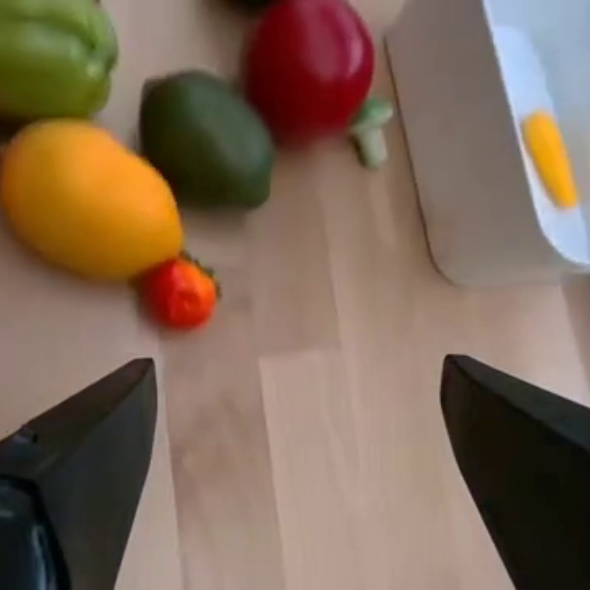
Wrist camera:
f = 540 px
The dark green fruit located at (202, 130), left of the hand or right of it?
left
Is it an upward or downward move in the gripper's image to point at the small red tomato located at (312, 49)?
up
What is the current distance between the fingertips and the green pepper located at (20, 54)?
approx. 16.6 centimetres
Is the gripper to the left of the small red tomato located at (312, 49) in the image? (yes/no)
yes
If the gripper moves 44 centimetres in the direction it points, is it still short of the small red tomato located at (312, 49), or not? (yes/no)
no
camera to the dark green fruit located at (202, 130) distance pls
approx. 23.3 centimetres
